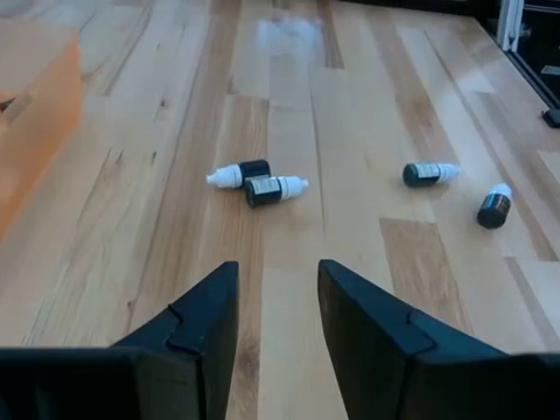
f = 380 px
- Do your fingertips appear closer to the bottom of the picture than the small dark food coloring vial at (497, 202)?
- yes
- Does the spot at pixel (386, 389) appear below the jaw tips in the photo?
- yes
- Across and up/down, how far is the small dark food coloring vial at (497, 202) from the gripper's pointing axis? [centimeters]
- 18.2 cm to the right, then 3.5 cm down
